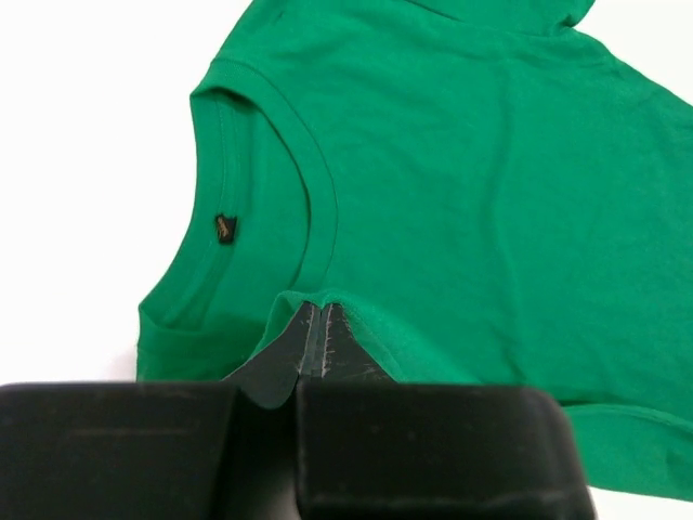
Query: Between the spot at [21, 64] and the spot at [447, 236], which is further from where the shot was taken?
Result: the spot at [447, 236]
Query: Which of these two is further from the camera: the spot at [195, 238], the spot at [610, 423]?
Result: the spot at [610, 423]
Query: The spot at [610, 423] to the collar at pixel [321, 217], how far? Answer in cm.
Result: 32.0 cm
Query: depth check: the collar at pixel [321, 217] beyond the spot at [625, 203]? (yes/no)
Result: no
